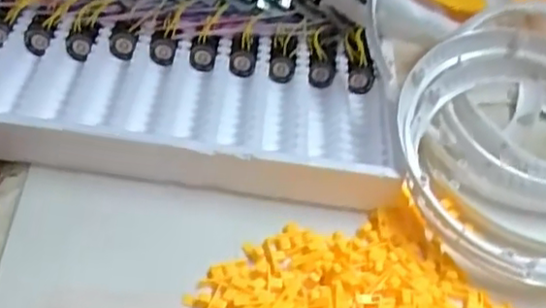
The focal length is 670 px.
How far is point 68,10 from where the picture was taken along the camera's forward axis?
0.545 meters

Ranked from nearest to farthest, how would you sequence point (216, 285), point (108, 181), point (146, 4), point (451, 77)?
point (216, 285) → point (108, 181) → point (451, 77) → point (146, 4)

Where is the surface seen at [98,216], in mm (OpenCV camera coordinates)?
(-117, 41, 445)

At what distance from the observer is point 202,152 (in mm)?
448

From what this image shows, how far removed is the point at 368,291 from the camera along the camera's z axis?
0.417m

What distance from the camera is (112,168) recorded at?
0.454 meters

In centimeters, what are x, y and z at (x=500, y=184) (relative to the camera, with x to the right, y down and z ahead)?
(16.6, 2.2, 49.1)

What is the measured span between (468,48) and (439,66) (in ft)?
0.087

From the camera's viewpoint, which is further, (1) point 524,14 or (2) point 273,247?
(1) point 524,14

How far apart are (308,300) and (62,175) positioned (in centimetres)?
18.9

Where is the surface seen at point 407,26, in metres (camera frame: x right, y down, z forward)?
(0.117, -0.110, 0.583)

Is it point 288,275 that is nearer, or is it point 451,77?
point 288,275

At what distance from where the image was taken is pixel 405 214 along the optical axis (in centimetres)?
47.9

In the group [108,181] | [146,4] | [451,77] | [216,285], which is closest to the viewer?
[216,285]

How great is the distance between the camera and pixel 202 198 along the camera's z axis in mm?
463

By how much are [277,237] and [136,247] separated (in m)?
0.092

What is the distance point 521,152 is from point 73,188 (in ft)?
1.081

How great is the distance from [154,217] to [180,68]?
15.6cm

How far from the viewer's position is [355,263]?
43.4cm

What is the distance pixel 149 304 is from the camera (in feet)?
1.315

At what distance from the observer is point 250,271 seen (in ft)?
1.390

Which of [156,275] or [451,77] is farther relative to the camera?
[451,77]

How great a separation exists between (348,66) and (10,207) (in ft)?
0.923
